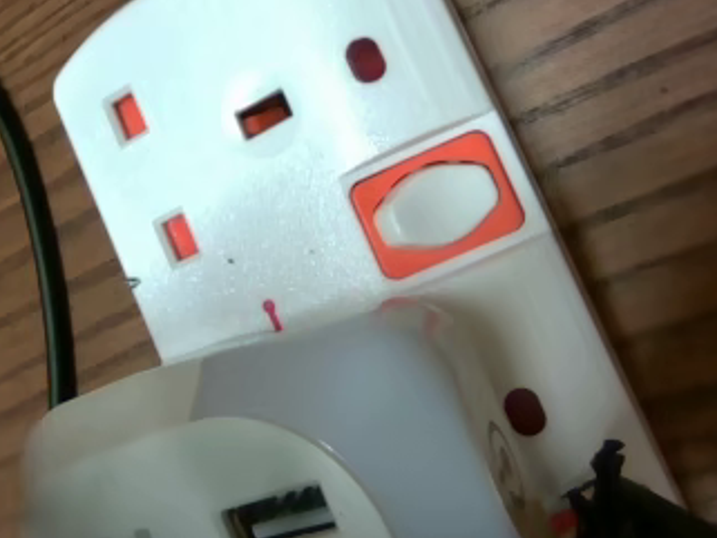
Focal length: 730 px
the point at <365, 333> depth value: 85 millimetres
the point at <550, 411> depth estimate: 108 millimetres
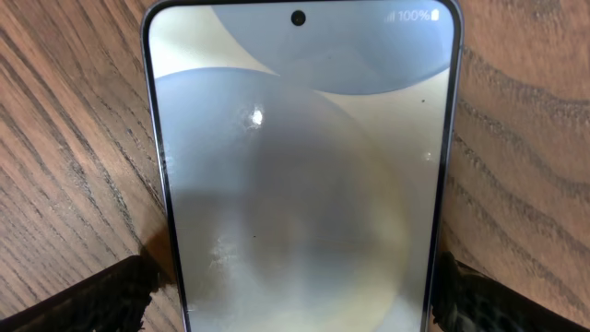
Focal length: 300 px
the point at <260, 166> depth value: 85 millimetres
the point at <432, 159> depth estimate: 84 millimetres
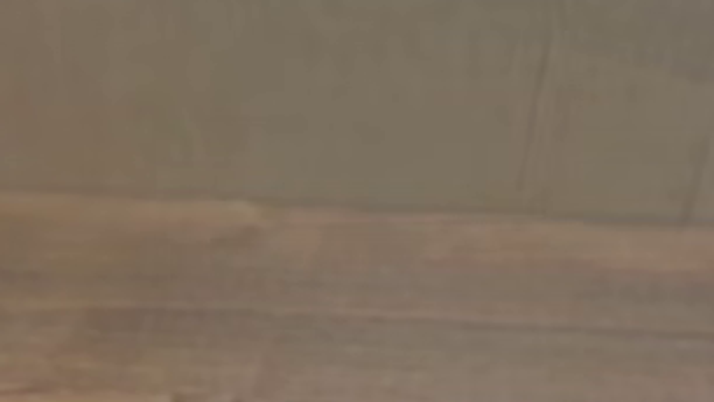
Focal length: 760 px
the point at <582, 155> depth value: 654 millimetres
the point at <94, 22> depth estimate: 591 millimetres
